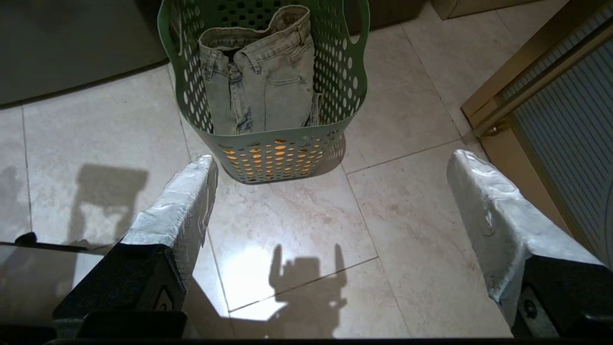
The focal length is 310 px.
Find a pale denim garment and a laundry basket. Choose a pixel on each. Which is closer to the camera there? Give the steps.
Pale denim garment: at (258, 84), depth ≈ 63.2 cm
Laundry basket: at (278, 155), depth ≈ 53.4 cm
Depths: 53.4 < 63.2
Answer: laundry basket
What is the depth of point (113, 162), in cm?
71.5
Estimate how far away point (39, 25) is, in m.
0.594
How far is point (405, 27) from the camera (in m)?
0.938
